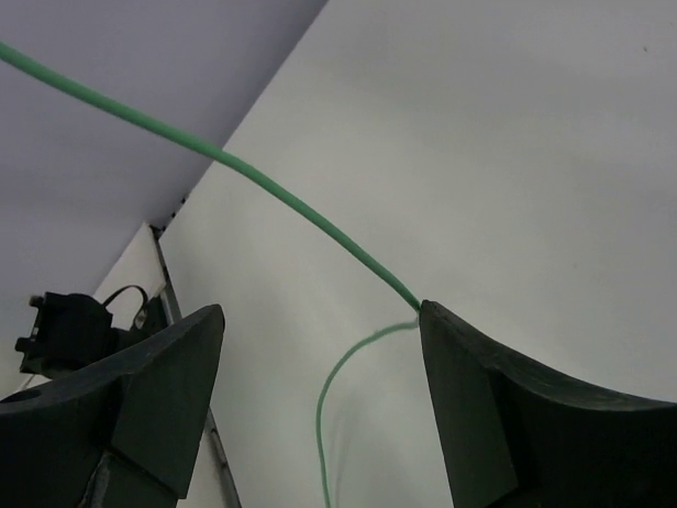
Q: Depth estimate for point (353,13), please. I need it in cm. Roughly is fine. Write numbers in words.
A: fifty-four centimetres
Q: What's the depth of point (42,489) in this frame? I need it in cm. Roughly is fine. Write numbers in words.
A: six centimetres
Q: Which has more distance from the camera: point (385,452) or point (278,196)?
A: point (278,196)
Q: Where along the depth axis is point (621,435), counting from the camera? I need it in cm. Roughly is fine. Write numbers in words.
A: five centimetres
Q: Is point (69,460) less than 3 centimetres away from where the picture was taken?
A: nope
